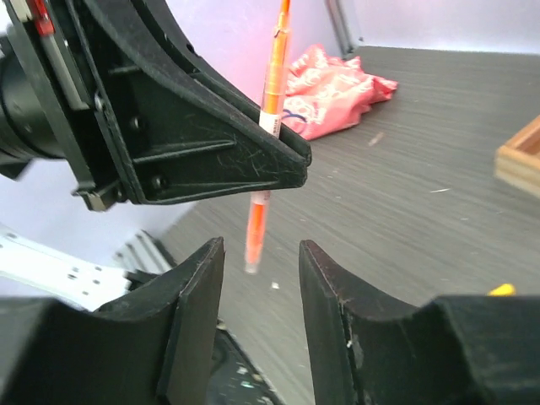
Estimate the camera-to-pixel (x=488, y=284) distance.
approximately 15.4 inches
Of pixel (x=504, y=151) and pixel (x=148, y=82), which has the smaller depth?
pixel (x=148, y=82)
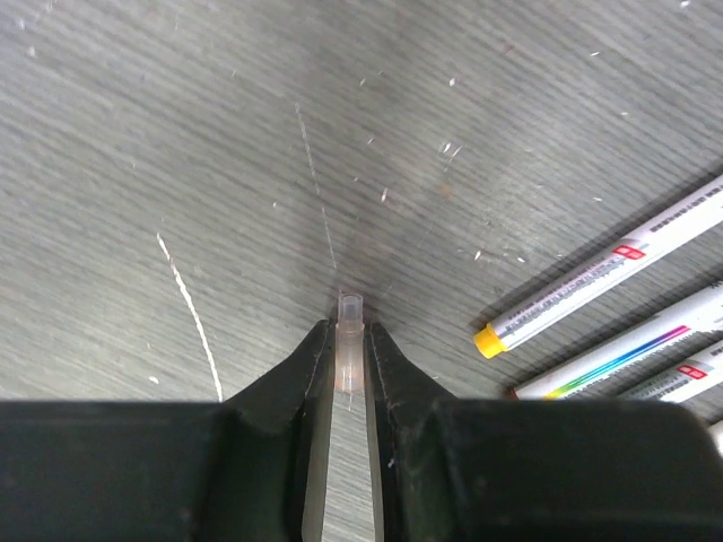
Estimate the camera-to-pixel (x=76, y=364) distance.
approximately 6.6 inches
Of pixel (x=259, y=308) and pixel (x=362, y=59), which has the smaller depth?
pixel (x=362, y=59)
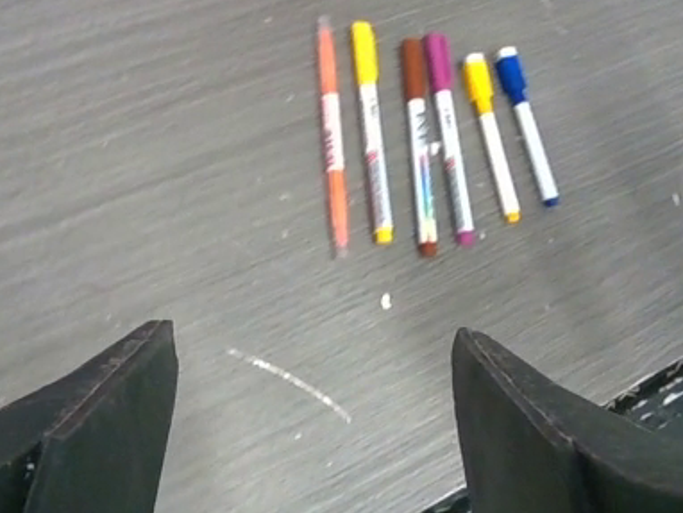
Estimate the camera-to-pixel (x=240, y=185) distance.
approximately 15.8 inches
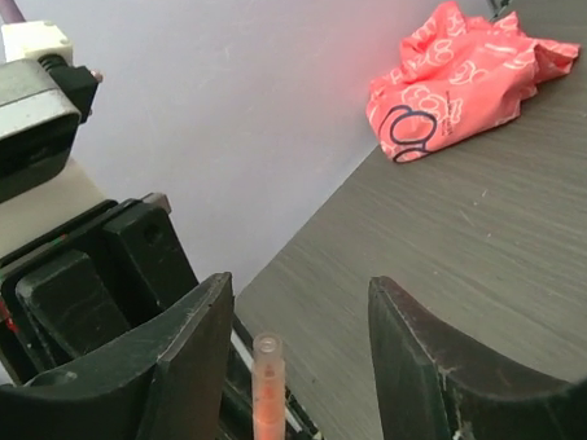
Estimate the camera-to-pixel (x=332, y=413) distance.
approximately 21.4 inches
